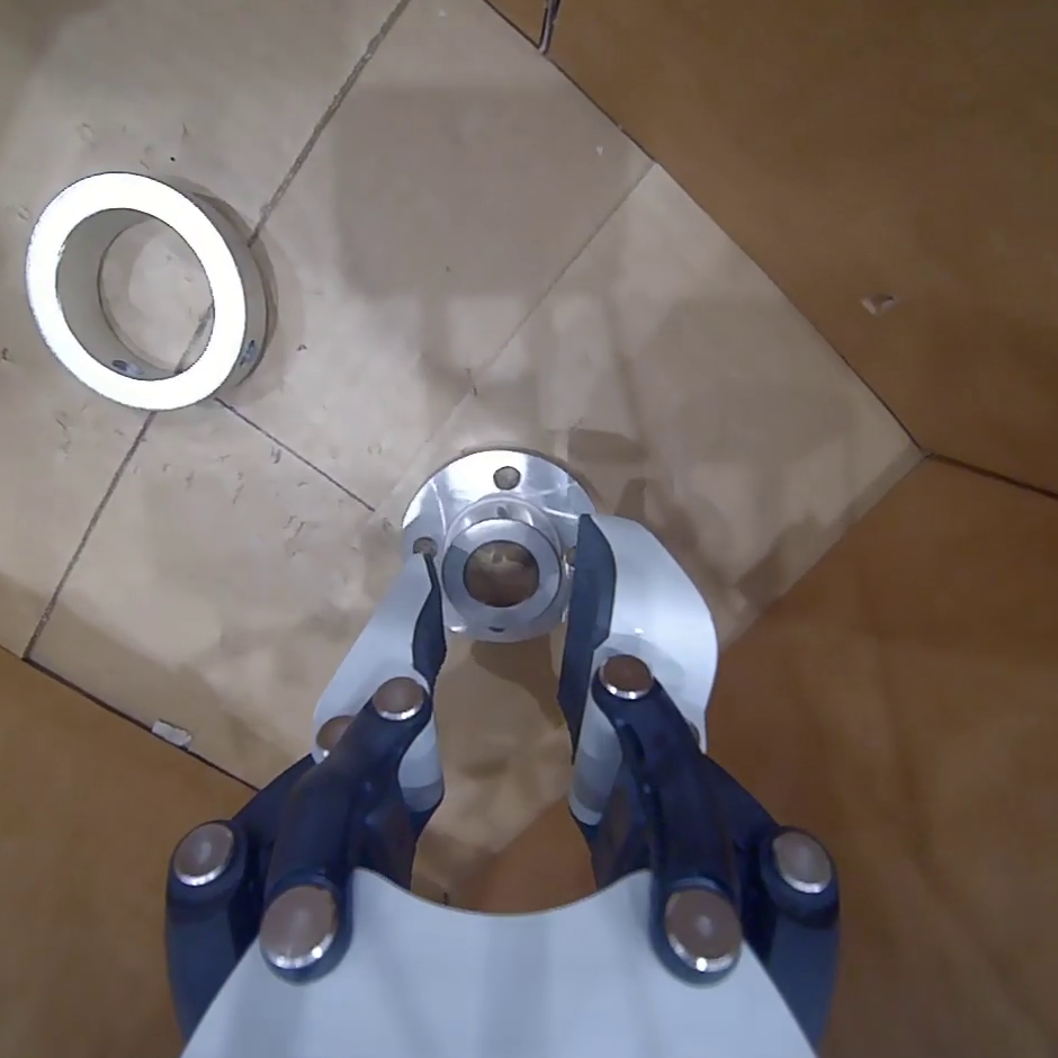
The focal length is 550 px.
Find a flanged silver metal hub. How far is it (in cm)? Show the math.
Location: (496, 518)
Endpoints: (463, 634), (518, 451)
Apparent size = √((518 - 463)² + (634 - 451)²) = 191 px
Actual size ≈ 5.4 cm
Depth = focal length · actual size / apparent size = 550 · 5.4 / 191 = 15.5 cm
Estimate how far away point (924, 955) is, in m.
0.094
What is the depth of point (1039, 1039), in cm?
7.4
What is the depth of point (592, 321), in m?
0.148
